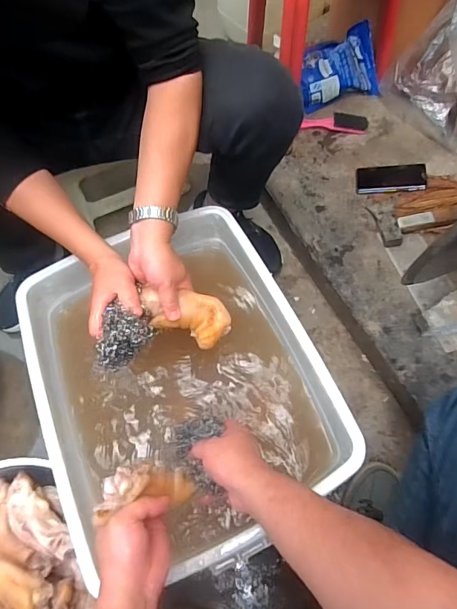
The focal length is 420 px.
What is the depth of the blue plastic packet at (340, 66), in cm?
113.6
